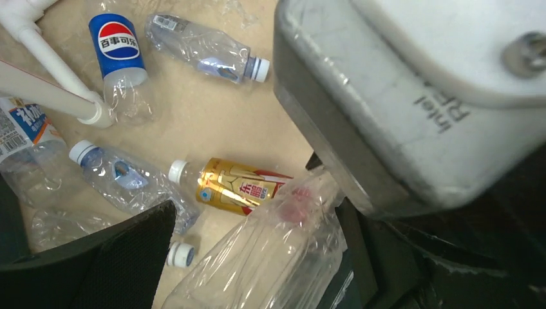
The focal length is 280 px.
After a vertical cut through the gripper's center, which piece, right or left, should I keep to get rid of the bottle at (x=197, y=44)?
[A] right [B] left
A
From the camera's own point of view, is the white cap at (x=181, y=250) toward its right or left?
[A] right [B] left
B
If y increases upward from the bottom of the image, is the y of the white cap at (x=181, y=250) minus the y of the bottle at (x=197, y=44) negative or positive?
[A] positive [B] negative
B
Is the claim 'the white cap at (x=181, y=250) is not on the right side of the photo' correct?
[A] no [B] yes
B
